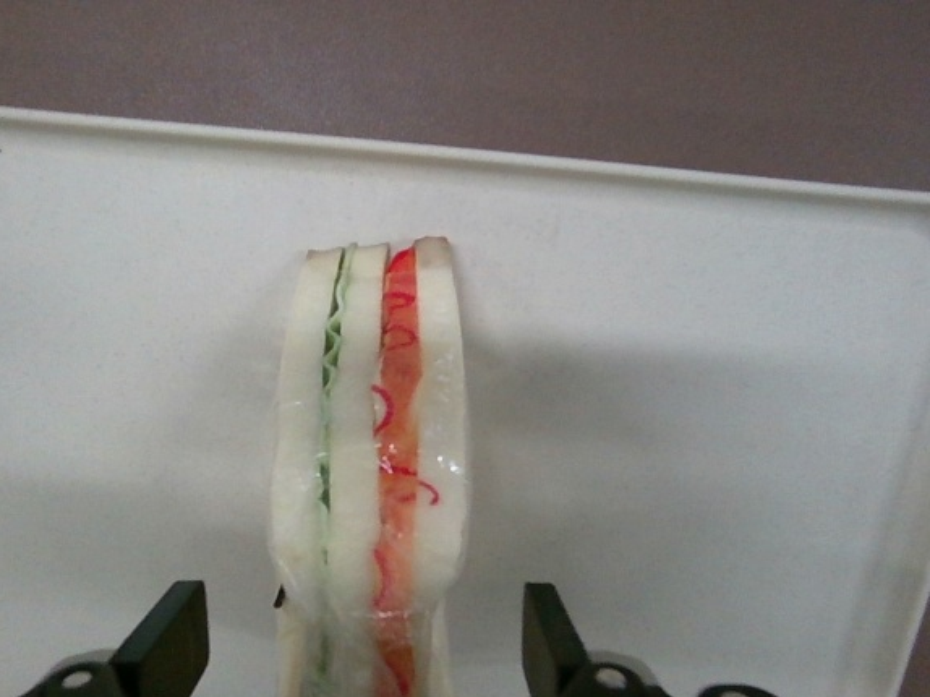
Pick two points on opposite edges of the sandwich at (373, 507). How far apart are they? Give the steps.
Physical span ≈ 4.6 cm
Opposite edges: (271, 507), (469, 507)
Apparent span = 469 - 271 = 198 px
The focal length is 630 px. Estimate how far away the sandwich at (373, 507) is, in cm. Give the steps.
Depth = focal length * physical span / apparent span = 630 * 4.6 / 198 = 14.6 cm
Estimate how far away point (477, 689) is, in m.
0.241
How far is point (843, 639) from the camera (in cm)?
23.2
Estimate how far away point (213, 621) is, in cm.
23.6
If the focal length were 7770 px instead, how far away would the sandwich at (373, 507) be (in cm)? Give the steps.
Depth = focal length * physical span / apparent span = 7770 * 4.6 / 198 = 180.5 cm
